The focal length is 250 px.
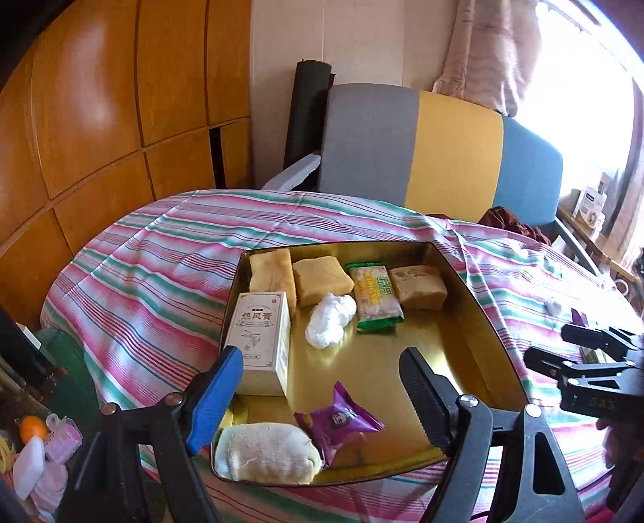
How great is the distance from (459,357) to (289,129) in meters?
1.15

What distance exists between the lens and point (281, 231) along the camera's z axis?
0.45 meters

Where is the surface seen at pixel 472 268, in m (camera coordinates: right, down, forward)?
(0.253, -0.021, 0.356)

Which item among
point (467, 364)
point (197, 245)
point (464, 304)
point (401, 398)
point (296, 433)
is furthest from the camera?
point (197, 245)

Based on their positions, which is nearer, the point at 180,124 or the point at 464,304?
the point at 464,304

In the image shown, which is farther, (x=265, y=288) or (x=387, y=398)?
(x=265, y=288)

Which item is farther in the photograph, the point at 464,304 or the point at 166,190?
the point at 166,190

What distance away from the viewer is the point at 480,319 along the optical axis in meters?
0.24

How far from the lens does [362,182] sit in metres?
0.95

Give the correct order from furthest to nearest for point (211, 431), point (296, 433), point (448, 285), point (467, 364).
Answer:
point (448, 285) > point (467, 364) > point (296, 433) > point (211, 431)

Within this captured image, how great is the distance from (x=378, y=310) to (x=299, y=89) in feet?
3.62

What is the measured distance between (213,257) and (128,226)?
0.35 metres

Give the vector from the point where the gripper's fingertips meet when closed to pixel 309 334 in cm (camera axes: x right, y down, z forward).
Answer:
(-1.0, 2.0, 11.7)

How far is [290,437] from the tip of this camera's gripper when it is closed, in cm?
8.2

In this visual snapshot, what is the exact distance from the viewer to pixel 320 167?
38.55 inches

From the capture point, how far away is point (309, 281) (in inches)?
11.81

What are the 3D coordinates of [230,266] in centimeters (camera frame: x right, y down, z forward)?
(-14.2, -2.4, 37.2)

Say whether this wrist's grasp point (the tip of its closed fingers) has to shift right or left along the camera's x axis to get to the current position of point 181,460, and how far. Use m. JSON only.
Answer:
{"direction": "left", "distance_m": 0.038}

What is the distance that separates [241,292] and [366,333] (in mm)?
149

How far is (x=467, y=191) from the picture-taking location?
0.82m

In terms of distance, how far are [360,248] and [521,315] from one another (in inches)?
11.33

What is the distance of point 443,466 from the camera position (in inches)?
6.14

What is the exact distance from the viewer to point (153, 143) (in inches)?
24.41

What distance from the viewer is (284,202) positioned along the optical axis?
531 millimetres

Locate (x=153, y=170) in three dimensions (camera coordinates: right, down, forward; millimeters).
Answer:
(-596, -396, 672)

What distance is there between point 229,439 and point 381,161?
1.00 m

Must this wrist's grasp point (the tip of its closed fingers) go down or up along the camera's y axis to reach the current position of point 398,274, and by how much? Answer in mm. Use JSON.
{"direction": "up", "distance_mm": 44}
